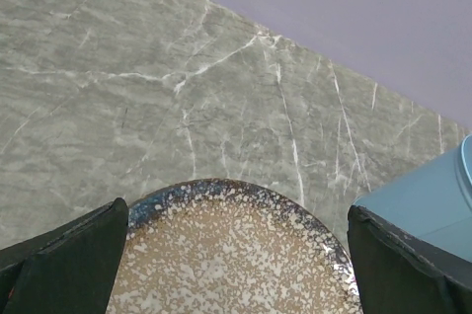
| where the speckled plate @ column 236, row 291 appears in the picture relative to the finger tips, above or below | below |
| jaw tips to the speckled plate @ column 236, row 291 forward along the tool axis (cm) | 3.8 |
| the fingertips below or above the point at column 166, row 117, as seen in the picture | below |
